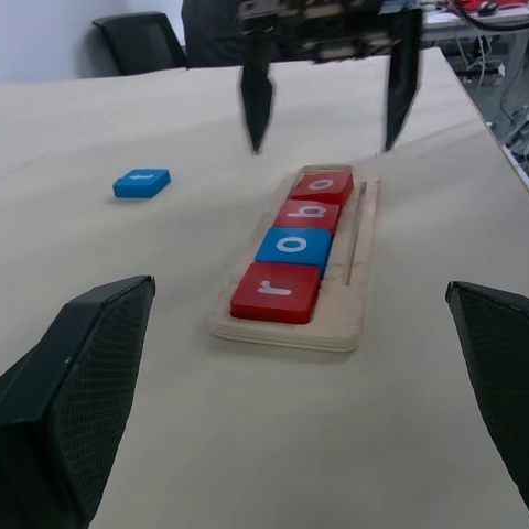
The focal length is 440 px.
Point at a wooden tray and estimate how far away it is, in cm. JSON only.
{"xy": [333, 330], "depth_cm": 15.6}
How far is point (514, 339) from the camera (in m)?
0.076
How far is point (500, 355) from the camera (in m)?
0.080
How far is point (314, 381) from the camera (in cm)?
14.6
